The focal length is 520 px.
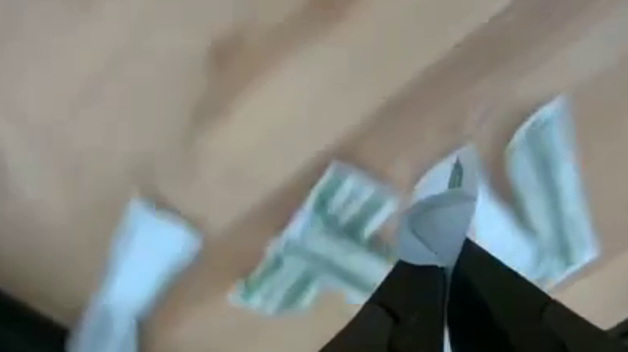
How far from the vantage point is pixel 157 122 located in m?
0.206

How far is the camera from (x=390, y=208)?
21.9cm

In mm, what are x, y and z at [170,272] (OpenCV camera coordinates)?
(-61, 42, 240)

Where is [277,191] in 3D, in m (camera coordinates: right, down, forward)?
(-0.014, 0.006, 0.219)

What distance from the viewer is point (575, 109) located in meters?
0.193

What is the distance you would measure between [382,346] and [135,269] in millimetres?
196

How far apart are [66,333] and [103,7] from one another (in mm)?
158

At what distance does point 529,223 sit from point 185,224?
0.488ft

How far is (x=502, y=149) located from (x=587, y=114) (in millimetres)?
37

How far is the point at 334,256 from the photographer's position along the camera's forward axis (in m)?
0.232

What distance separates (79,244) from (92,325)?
0.042m

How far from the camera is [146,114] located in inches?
8.05

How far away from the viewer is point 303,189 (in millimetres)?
218

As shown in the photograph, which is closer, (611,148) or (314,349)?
(611,148)

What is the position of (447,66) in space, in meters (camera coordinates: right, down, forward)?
(0.050, -0.041, 0.187)

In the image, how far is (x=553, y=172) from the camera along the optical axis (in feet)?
0.677

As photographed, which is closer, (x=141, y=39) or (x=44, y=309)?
(x=141, y=39)

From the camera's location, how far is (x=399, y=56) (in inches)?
7.35

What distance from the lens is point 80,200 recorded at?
226mm

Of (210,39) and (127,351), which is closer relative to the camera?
(210,39)

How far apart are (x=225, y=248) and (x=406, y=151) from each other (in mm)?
91
